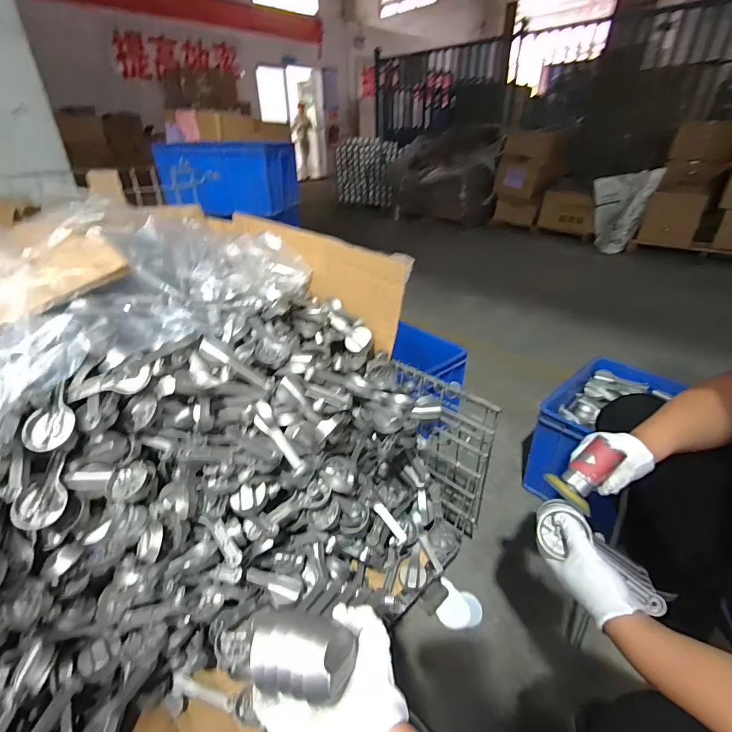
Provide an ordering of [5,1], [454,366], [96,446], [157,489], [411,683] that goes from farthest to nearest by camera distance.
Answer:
[5,1] → [454,366] → [411,683] → [157,489] → [96,446]

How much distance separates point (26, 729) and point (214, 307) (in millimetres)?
637

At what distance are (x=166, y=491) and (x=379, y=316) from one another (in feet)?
1.640

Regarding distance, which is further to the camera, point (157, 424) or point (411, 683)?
point (411, 683)

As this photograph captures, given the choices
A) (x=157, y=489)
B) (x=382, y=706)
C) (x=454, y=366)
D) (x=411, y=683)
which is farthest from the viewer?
(x=454, y=366)

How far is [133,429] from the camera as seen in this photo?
60.8 cm

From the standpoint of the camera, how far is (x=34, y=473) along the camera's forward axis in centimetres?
56.1

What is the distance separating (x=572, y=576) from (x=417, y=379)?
0.429 meters

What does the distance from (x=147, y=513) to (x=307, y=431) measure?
0.283 meters

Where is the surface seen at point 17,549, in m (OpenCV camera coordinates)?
(-0.490, 0.258, 0.550)

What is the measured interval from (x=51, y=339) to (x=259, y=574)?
18.34 inches

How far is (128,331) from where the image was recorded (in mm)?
625

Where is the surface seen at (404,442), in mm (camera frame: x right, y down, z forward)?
(72, 142, 730)

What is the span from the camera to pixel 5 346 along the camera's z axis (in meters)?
0.524

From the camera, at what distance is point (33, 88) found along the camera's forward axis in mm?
1721

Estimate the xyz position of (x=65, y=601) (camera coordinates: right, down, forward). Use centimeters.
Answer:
(-41.9, 32.9, 54.6)

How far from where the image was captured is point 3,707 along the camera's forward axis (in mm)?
482

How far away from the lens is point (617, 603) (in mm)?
412

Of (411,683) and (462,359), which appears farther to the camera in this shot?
(462,359)

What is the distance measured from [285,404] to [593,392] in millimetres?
932

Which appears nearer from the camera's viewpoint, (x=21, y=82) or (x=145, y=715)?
(x=145, y=715)

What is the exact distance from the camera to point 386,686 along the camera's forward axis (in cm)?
31.7

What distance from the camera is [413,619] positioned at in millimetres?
849
